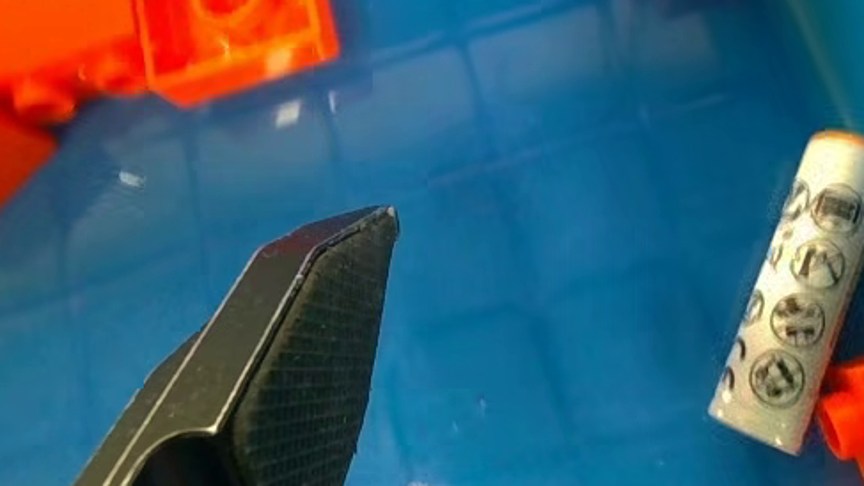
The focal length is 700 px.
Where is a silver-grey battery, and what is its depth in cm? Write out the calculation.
Pixel: (802, 290)
Edge pixels: (751, 437), (862, 136)
Size in the image = sqrt((862 - 751)^2 + (437 - 136)^2) = 321 px
Physical size ≈ 5.3 cm
Distance from the camera = focal length * physical size / size in the image = 700 * 5.3 / 321 = 11.6 cm
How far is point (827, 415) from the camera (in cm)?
11.1
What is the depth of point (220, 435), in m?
0.058
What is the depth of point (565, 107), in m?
0.142
